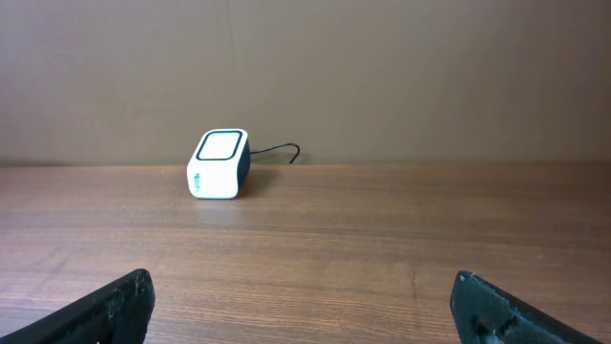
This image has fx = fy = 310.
### depth from camera for the point at (60, 147)
Report lengths in metres. Leave out the unit.
0.72

### What depth does the camera see the point at (231, 104) at in metres? Leave out the unit.
0.62

### Determine whether the point at (295, 289) is positioned at a distance of less than 0.4 meters from the camera.
Yep.

### Please report the distance between the lens and the point at (78, 104). Report lengths in metres. Leave out the unit.
0.67

### quick check: the point at (582, 246) or the point at (41, 59) closer to cam?
point at (582, 246)

### At what distance from the camera does the point at (386, 95) appear in metres? Leave out the unit.
0.57

